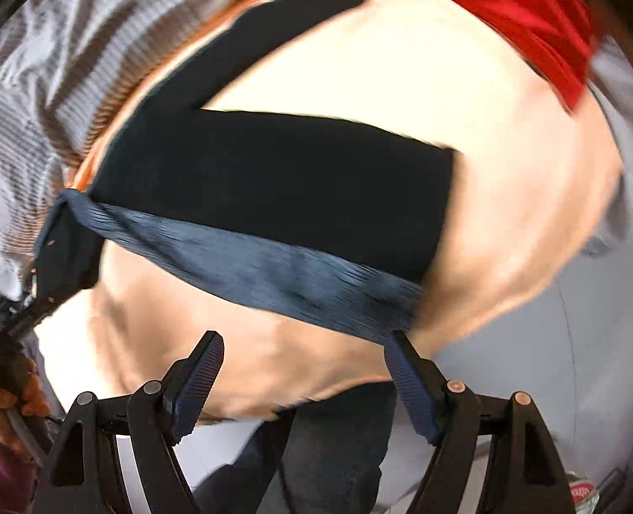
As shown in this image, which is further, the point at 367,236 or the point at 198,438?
the point at 198,438

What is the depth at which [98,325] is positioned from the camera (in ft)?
0.839

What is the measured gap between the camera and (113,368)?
246mm

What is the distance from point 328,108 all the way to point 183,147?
148 mm

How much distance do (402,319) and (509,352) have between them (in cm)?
68.7

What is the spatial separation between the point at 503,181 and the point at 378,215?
0.302 feet

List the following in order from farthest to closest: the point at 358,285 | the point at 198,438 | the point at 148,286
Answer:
1. the point at 198,438
2. the point at 148,286
3. the point at 358,285

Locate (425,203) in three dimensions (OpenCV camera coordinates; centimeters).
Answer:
(7.0, -3.5, 15.4)

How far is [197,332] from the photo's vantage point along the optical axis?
210 mm

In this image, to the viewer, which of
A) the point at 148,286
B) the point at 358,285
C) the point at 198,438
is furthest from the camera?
the point at 198,438

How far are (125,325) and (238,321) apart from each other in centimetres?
17.3

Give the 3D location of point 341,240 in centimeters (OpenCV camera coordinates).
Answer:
(1.6, -1.1, 16.3)

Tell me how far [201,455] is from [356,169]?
1294 millimetres

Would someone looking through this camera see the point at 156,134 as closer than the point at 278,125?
No

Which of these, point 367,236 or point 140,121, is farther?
point 140,121

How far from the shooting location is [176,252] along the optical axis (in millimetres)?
196

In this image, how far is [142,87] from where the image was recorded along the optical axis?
28.4cm

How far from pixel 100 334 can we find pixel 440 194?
1.378 ft

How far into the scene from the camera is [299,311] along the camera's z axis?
0.576 ft

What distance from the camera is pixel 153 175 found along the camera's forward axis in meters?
0.226

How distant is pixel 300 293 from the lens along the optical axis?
6.76 inches

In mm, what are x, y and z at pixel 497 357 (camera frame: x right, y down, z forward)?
(523, 279, 565)

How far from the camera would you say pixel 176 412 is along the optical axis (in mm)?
60
